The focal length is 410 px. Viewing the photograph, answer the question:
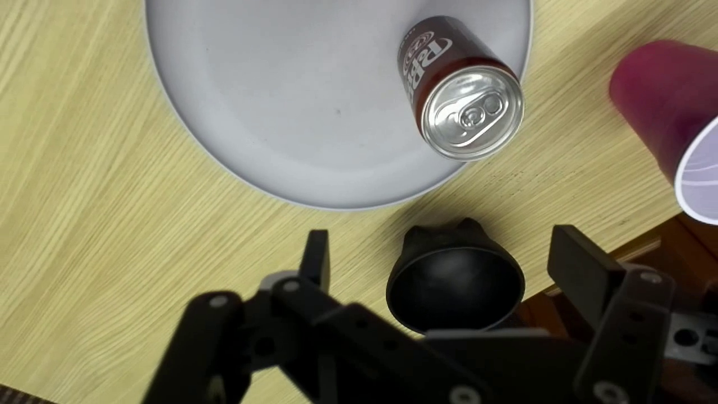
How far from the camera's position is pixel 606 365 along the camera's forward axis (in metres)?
0.07

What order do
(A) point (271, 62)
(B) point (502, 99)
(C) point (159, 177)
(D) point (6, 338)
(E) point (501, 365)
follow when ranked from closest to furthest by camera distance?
(E) point (501, 365), (B) point (502, 99), (A) point (271, 62), (C) point (159, 177), (D) point (6, 338)

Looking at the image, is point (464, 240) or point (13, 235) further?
point (13, 235)

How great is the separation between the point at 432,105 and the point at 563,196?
22.9 cm

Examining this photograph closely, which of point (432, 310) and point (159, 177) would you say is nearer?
point (159, 177)

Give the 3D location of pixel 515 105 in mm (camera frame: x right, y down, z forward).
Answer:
(78, -47, 209)

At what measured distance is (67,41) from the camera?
0.30 metres

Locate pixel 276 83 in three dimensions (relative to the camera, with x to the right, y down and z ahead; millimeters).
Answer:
(-66, -87, 312)

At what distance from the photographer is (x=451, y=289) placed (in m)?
0.42

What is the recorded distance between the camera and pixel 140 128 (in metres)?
0.34

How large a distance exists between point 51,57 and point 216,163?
13.9 centimetres

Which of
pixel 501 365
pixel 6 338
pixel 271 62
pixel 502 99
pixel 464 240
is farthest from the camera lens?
pixel 6 338

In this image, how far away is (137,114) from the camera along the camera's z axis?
0.33 m

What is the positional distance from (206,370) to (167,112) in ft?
0.98

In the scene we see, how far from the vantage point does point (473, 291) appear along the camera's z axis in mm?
412

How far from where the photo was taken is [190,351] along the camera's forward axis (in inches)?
3.42

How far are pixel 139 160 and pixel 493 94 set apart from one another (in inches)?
11.87

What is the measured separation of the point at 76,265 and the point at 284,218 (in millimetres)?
237

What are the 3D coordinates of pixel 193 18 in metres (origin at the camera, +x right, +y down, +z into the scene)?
(-0.117, -0.124, 0.284)

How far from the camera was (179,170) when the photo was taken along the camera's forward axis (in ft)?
1.19

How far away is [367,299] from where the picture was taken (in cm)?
46.3

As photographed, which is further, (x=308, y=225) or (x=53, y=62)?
(x=308, y=225)

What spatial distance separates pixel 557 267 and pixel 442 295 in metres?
0.27
